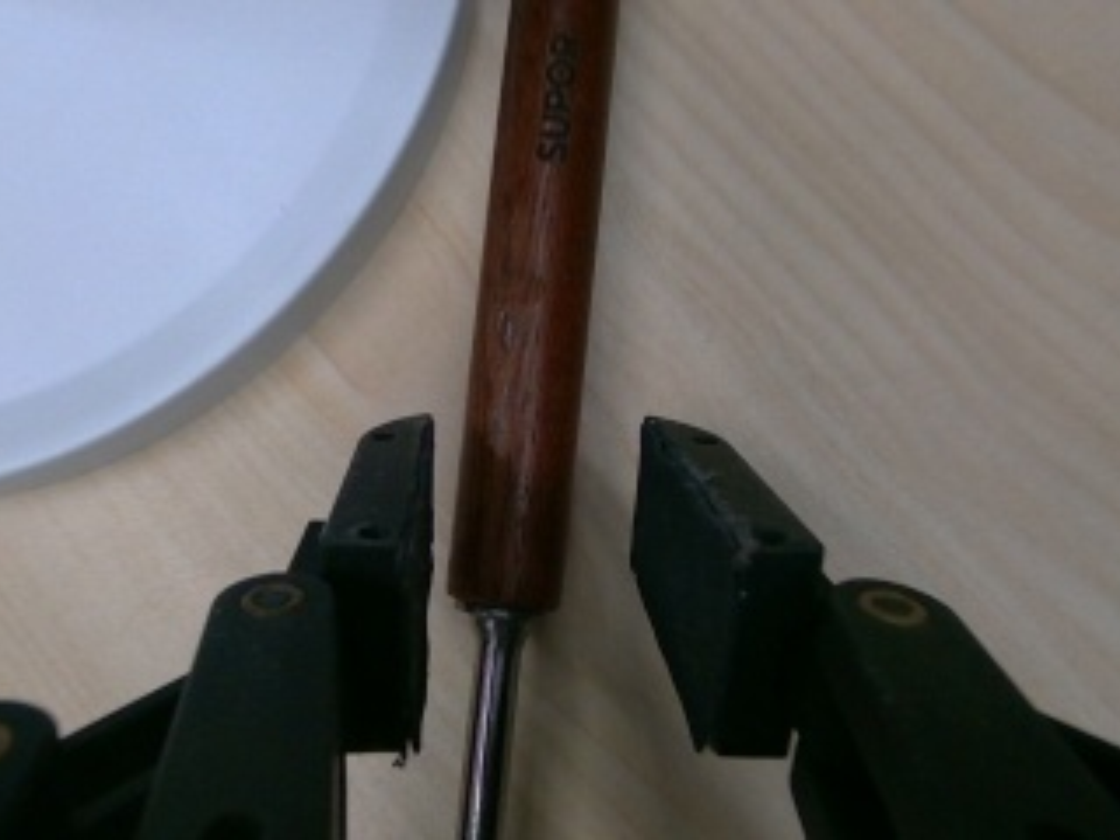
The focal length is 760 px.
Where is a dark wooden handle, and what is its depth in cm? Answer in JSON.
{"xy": [533, 316], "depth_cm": 10.1}
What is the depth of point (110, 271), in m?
0.131
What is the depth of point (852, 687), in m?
0.060
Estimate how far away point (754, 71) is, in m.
0.136
